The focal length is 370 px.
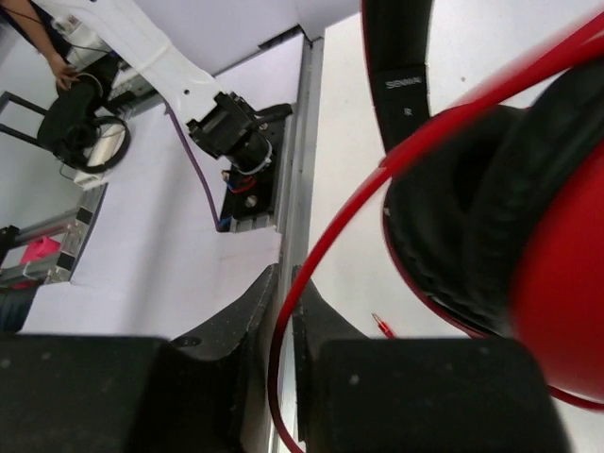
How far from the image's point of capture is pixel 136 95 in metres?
0.97

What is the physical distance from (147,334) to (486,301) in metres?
0.54

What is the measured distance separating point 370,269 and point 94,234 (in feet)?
2.05

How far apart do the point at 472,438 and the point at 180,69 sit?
0.46 meters

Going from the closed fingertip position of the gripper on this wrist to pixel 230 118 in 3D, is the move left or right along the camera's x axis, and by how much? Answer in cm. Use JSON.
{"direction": "left", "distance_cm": 8.4}

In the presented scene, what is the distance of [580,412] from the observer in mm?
264

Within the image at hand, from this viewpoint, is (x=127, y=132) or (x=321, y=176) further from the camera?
(x=127, y=132)

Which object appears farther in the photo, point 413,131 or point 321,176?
point 321,176

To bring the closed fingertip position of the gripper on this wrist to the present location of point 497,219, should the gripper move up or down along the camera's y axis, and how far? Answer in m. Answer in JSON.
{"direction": "up", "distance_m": 0.019}

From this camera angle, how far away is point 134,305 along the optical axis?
587 millimetres

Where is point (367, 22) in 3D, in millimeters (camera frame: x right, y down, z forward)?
(28, -90, 158)

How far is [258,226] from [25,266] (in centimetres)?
62.2

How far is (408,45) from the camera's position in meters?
0.16

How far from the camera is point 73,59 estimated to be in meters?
1.24

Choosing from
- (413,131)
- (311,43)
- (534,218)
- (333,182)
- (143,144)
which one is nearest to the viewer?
(534,218)

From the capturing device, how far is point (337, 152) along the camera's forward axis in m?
0.51

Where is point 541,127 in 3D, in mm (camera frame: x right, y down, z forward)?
(43, -19, 65)

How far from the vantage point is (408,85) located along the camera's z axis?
17.2 cm

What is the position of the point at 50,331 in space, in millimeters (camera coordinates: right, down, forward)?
(-469, 185, 680)

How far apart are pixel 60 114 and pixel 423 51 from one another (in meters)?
1.64

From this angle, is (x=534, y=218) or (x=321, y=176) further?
(x=321, y=176)

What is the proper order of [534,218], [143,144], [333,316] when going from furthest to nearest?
[143,144], [333,316], [534,218]

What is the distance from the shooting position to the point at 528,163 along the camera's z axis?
0.07m

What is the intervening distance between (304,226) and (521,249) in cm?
41.3

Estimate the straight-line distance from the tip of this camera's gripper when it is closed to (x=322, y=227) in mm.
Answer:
315

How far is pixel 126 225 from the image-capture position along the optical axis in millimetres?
715

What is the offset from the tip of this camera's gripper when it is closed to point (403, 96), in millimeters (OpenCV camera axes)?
(54, -80, 23)
